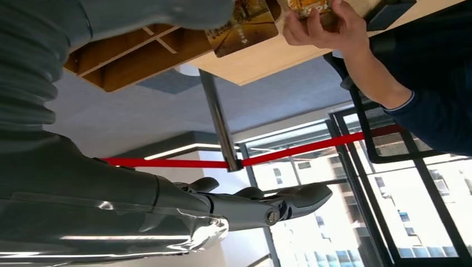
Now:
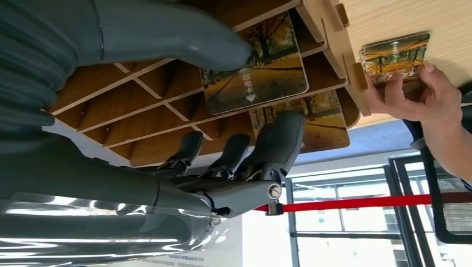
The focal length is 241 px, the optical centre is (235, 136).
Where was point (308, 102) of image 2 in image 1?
[244, 7]
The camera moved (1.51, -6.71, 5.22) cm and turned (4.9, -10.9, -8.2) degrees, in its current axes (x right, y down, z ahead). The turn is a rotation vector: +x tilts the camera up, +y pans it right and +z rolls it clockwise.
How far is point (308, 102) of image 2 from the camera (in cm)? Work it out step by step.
In image 1: (244, 7)
Lens distortion: small
Without the rotation = (244, 7) rotated by (-4.9, 10.9, 8.2) degrees = (306, 35)
Parallax in y = 35 − 102 = -67 px
Pixels from centre = 35 − 136 = -101 px
Depth = (focal length × move down − pixels from centre × move ahead) ÷ parallax = (241 × (-6.71) − (-101) × 5.22) ÷ (-67) = (-1617.11 − (-527.22)) ÷ (-67) = -1089.89 ÷ (-67) = 16.3 cm
